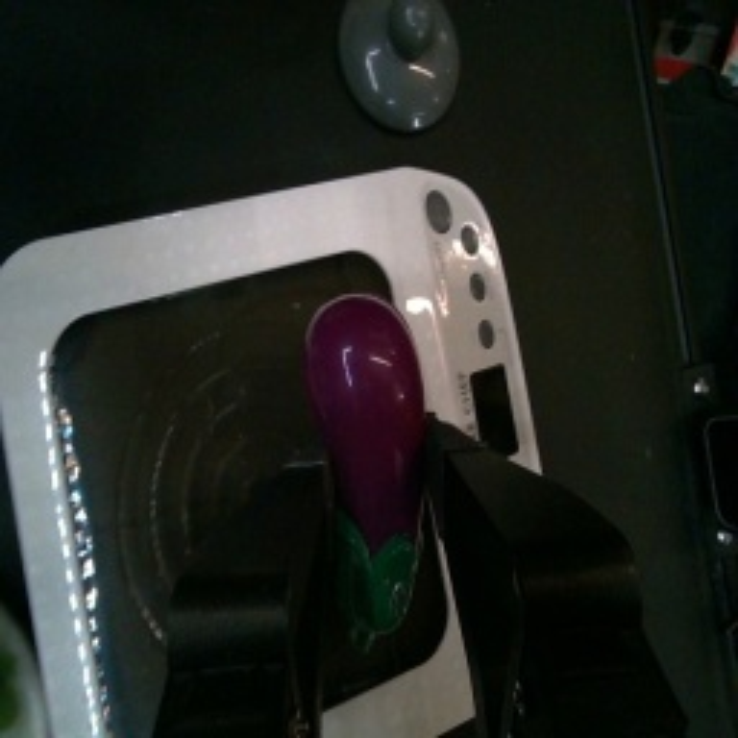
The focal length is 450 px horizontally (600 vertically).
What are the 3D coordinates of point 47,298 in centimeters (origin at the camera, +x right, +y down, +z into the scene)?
(-10.5, -1.8, 14.5)

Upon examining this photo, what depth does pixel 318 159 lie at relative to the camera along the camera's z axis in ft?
0.662

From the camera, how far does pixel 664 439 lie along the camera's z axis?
0.793 ft

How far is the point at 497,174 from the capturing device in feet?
0.733

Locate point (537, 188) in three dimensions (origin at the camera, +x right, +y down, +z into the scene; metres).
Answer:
(0.085, -0.070, 0.229)

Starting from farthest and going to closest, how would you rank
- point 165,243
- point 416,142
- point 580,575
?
point 416,142
point 165,243
point 580,575

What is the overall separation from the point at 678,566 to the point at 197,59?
302mm

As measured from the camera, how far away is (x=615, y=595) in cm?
7.1

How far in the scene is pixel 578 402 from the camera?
230 millimetres

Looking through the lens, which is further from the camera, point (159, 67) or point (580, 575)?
point (159, 67)

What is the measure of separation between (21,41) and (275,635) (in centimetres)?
20.6

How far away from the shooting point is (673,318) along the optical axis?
24.7cm

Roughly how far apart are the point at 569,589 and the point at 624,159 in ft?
0.761

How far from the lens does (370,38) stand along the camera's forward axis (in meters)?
0.201

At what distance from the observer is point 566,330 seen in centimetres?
23.0

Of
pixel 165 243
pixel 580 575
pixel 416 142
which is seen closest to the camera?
pixel 580 575

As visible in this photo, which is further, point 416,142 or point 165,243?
point 416,142

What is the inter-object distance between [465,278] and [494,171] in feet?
0.201

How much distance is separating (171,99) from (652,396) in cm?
26.0

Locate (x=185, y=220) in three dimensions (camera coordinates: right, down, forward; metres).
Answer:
(-0.065, -0.040, 0.159)

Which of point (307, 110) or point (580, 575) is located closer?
point (580, 575)

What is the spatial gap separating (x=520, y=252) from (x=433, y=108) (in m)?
0.067

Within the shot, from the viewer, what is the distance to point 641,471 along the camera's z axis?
0.778ft
